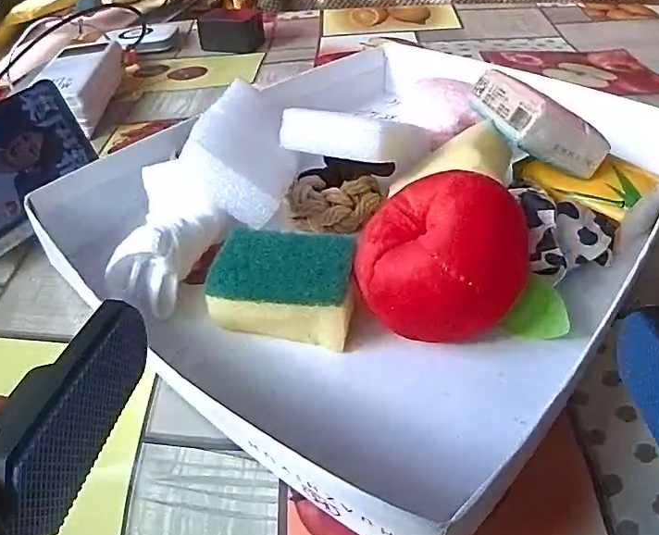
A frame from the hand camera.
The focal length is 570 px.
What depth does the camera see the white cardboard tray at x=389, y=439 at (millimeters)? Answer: Somewhere near 198 millimeters.
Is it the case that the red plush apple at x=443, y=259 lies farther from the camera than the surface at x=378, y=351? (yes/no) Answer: no
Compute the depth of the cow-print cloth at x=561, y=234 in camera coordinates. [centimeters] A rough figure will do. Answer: The cow-print cloth at x=561, y=234 sits about 23 centimeters away.
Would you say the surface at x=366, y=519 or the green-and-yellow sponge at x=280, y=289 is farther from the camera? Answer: The farther one is the green-and-yellow sponge at x=280, y=289.
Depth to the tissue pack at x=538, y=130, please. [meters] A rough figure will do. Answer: 0.25 meters from the camera.
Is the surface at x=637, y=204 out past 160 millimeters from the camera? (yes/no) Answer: yes
